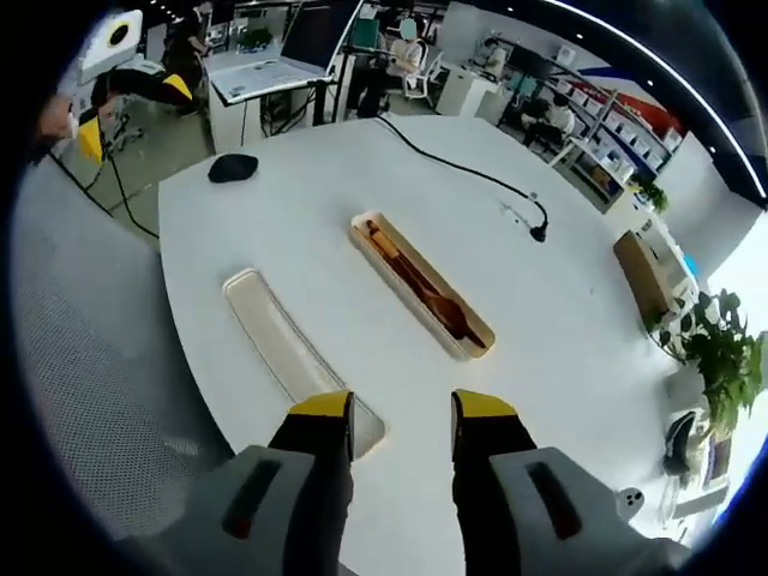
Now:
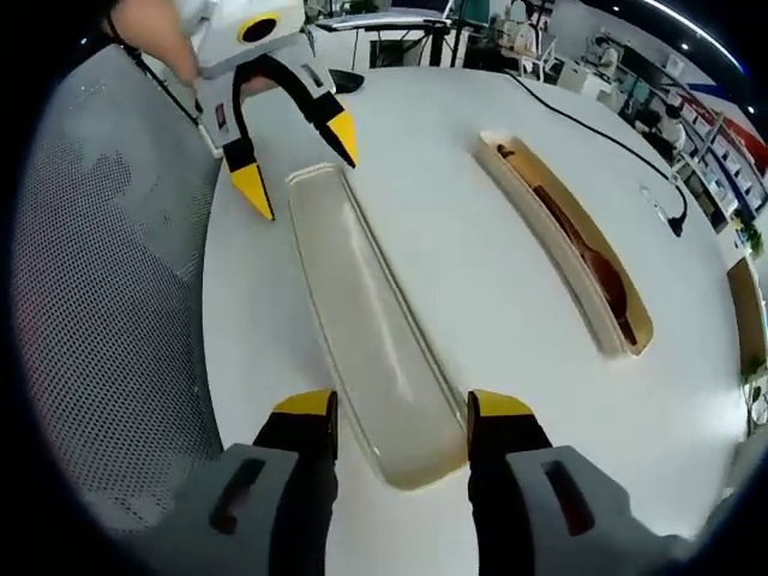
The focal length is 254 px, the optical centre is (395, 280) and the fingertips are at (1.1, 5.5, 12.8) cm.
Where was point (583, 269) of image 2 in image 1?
[428, 313]
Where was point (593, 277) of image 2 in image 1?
[435, 316]
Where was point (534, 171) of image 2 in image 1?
[393, 243]
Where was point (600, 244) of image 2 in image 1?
[445, 288]
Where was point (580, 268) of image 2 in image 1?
[425, 313]
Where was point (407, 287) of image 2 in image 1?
[321, 351]
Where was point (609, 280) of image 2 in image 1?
[450, 313]
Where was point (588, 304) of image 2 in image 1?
[436, 333]
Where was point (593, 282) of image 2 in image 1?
[435, 320]
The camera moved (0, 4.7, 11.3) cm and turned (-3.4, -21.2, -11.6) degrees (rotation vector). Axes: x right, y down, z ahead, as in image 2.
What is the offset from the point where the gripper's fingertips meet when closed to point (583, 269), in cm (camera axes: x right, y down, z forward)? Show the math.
In image 1: (428, 313)
Lens distortion: too large to triangulate
Depth by eye ≈ 14.2 cm
Right of the camera ≈ 13.2 cm
Down from the camera ≈ -0.8 cm
From the fingertips = (right, down, depth) - fingertips = (13.2, -0.8, 14.2) - (1.1, 5.5, 12.8) = (12.1, -6.3, 1.4) cm
Would the fingertips close on that exact spot? no
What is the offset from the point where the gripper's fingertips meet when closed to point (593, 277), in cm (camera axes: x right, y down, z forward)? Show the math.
In image 1: (435, 316)
Lens distortion: too large to triangulate
Depth by eye ≈ 13.5 cm
Right of the camera ≈ 13.6 cm
Down from the camera ≈ -0.2 cm
From the fingertips = (right, down, depth) - fingertips = (13.6, -0.2, 13.5) - (1.1, 5.5, 12.8) = (12.5, -5.7, 0.7) cm
Would the fingertips close on that exact spot? no
